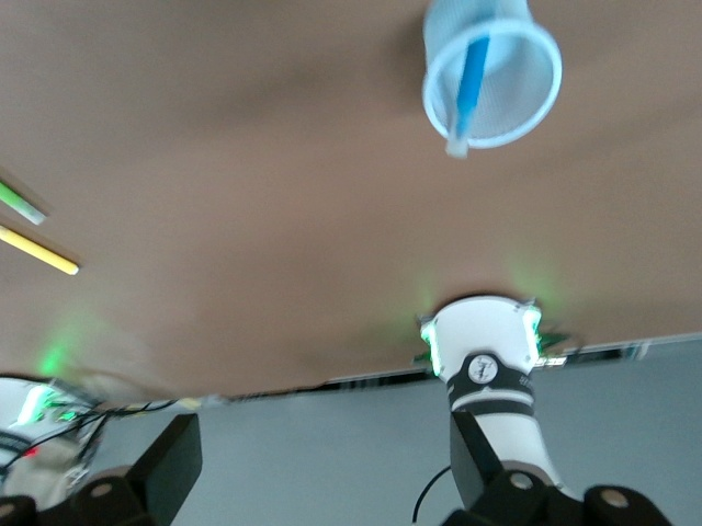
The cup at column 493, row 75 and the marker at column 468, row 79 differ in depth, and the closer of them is the marker.
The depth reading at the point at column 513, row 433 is 0.529m.
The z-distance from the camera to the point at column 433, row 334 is 0.687m.
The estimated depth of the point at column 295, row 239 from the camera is 0.559m.
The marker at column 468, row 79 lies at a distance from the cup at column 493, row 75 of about 0.066m.
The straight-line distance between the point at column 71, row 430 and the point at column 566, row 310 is 1.137m.
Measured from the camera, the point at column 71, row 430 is 1.027m away.
